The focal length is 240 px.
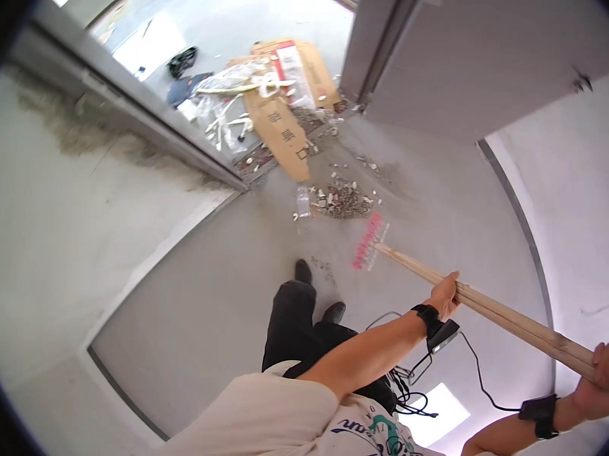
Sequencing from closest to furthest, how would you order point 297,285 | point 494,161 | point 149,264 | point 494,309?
point 494,309
point 297,285
point 149,264
point 494,161

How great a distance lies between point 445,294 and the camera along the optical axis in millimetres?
394

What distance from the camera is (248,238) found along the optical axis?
4.184ft

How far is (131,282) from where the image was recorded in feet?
3.576

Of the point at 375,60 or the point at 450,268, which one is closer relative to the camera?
the point at 375,60

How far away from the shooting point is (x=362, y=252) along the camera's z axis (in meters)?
1.123

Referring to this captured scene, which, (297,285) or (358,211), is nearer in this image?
(297,285)

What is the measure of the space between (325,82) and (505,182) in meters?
1.438

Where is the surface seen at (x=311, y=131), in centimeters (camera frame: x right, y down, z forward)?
(3.2, -55.5, 126.4)

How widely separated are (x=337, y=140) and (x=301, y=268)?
74.6cm

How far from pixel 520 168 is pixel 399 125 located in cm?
92.1

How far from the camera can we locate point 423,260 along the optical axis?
1380 mm

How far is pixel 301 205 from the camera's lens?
1258 millimetres

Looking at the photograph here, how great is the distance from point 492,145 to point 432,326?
1.446m

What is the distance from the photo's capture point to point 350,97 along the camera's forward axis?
4.035 ft

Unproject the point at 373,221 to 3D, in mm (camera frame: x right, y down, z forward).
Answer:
(351, -35, 1165)

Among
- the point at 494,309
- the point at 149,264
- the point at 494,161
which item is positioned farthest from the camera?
the point at 494,161

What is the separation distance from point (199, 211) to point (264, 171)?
0.428 m

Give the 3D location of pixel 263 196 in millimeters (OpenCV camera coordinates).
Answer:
(-227, -173, 1280)

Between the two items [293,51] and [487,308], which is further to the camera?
[293,51]

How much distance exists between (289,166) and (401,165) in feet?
2.145

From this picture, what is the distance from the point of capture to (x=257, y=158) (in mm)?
1289

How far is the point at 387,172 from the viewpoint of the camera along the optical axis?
50.12 inches
